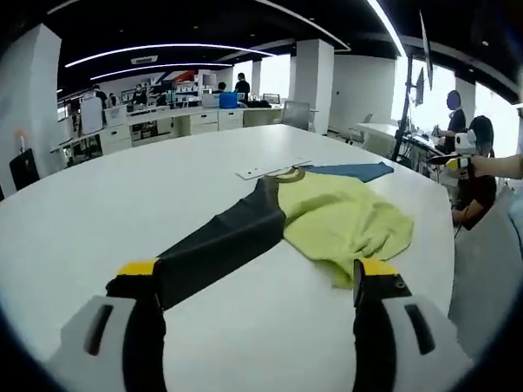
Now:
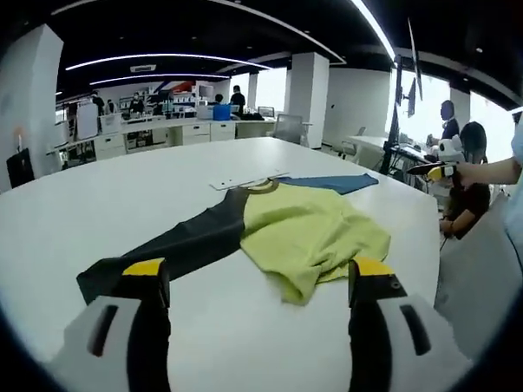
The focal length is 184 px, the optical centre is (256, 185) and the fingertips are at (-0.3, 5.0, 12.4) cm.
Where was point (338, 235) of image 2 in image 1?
[370, 222]
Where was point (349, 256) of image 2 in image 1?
[382, 241]
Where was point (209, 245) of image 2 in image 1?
[252, 237]
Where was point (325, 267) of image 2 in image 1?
[366, 252]
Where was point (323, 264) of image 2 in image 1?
[364, 249]
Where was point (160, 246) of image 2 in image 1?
[199, 243]
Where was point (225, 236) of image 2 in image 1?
[268, 226]
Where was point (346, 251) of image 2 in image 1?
[380, 237]
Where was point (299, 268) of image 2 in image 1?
[343, 255]
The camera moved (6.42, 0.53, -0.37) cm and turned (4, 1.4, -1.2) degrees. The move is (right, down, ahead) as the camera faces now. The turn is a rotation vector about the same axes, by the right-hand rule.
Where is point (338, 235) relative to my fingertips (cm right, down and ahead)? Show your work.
Same point in image 1: (370, 222)
Lens distortion: too large to triangulate
Depth ≈ 32.6 cm
Right of the camera ≈ 16.2 cm
Down from the camera ≈ 9.9 cm
From the fingertips = (right, down, depth) - fingertips = (16.2, 9.9, 32.6) - (-0.3, 5.0, 12.4) = (16.5, 4.9, 20.2) cm
Between the fingers? no
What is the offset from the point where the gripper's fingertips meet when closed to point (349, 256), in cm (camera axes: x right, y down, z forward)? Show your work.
Same point in image 1: (382, 241)
Lens distortion: too large to triangulate
Depth ≈ 27.1 cm
Right of the camera ≈ 16.1 cm
Down from the camera ≈ 12.3 cm
From the fingertips = (right, down, depth) - fingertips = (16.1, 12.3, 27.1) - (-0.3, 5.0, 12.4) = (16.4, 7.3, 14.7) cm
Between the fingers? no
